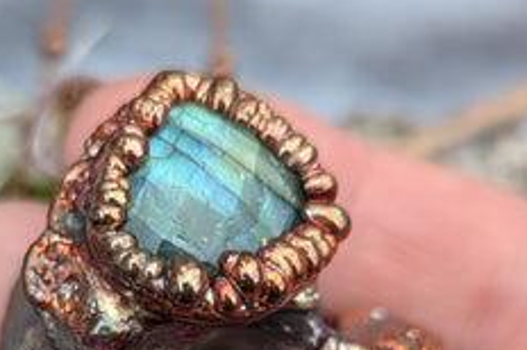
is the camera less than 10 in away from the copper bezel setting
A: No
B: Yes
B
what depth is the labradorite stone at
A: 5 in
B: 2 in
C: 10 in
A
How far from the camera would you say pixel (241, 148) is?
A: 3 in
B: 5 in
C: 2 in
B
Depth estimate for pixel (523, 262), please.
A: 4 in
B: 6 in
B
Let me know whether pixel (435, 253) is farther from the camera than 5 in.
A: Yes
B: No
A
